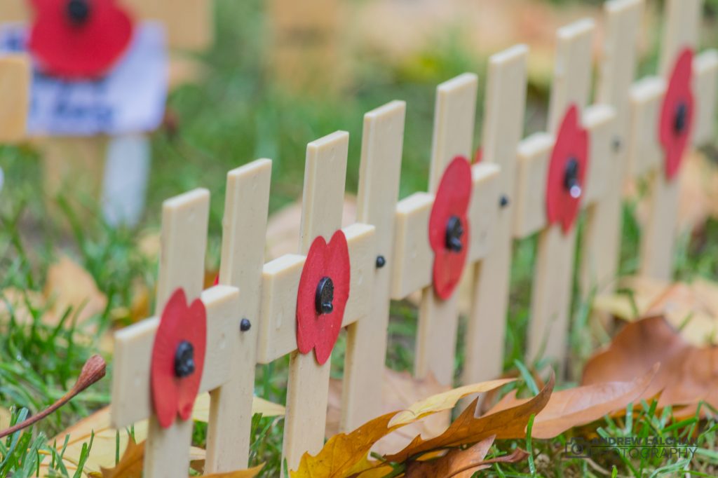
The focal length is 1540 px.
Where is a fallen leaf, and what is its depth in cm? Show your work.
Location: (580, 404)
Edge pixels: (489, 413), (655, 376)
Apparent size = √((655 − 489)² + (413 − 376)²) = 170 px
Physical size ≈ 5.3 cm
Depth = focal length × physical size ÷ apparent size = 1540 × 5.3 ÷ 170 = 48.0 cm
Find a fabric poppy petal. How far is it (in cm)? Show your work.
Location: (442, 219)
Edge pixels: (443, 297), (457, 156)
Apparent size = √((457 − 443)² + (297 − 156)²) = 142 px
Physical size ≈ 4.8 cm
Depth = focal length × physical size ÷ apparent size = 1540 × 4.8 ÷ 142 = 52.1 cm
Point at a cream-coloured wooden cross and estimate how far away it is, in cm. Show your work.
Location: (537, 191)
Edge pixels: (534, 358), (580, 22)
Apparent size = √((580 − 534)² + (358 − 22)²) = 339 px
Physical size ≈ 12.7 cm
Depth = focal length × physical size ÷ apparent size = 1540 × 12.7 ÷ 339 = 57.7 cm
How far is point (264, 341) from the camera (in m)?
0.456
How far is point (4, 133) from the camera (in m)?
0.580
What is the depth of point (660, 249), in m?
0.650
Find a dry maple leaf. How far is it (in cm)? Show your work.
Location: (479, 427)
Edge pixels: (387, 460), (552, 391)
Apparent size = √((552 − 387)² + (460 − 391)²) = 179 px
Physical size ≈ 5.5 cm
Depth = focal length × physical size ÷ apparent size = 1540 × 5.5 ÷ 179 = 47.3 cm
